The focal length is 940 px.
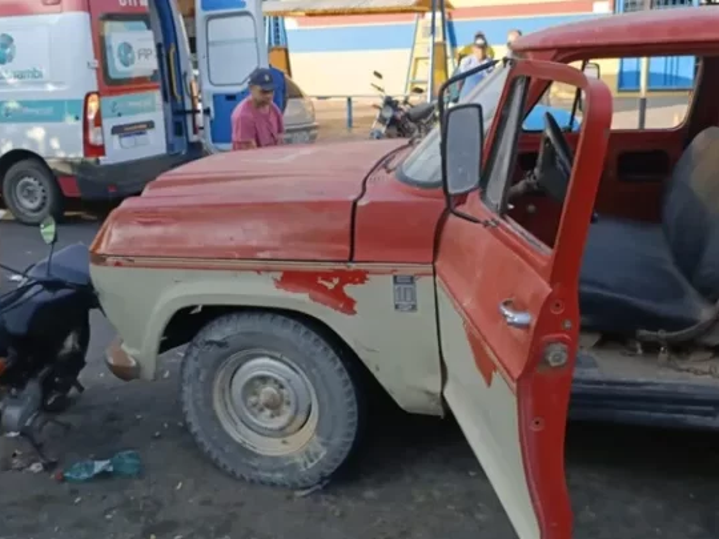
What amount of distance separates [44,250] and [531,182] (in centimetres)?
587

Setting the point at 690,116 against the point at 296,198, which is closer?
the point at 296,198

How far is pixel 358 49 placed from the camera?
75.2 ft

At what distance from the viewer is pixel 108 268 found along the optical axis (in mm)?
3958

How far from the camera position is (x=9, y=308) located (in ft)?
13.2

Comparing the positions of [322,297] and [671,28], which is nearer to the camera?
[671,28]

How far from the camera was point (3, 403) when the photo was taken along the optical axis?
157 inches

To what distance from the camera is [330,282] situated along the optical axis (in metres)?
3.59

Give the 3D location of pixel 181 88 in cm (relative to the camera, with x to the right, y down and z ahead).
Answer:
(-197, -201, 1047)

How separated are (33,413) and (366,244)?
5.42 ft

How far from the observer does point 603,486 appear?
388 cm

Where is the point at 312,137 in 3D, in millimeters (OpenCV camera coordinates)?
(-638, -1779, 12702)

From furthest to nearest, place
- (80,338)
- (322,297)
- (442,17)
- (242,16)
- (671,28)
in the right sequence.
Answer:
(442,17) > (242,16) > (80,338) > (322,297) > (671,28)

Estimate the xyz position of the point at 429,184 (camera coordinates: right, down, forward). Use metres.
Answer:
(0.26, -0.32, 3.55)

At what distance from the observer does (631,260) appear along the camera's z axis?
12.3 feet

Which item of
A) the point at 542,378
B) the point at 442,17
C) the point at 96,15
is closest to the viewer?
the point at 542,378

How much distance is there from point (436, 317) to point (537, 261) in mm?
934

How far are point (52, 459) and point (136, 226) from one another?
1208 millimetres

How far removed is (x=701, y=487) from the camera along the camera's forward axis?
3.83 metres

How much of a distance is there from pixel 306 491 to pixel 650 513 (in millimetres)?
1379

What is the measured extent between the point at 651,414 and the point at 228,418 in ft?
5.72

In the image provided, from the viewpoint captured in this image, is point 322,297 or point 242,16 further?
point 242,16

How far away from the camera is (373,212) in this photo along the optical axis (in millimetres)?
3525
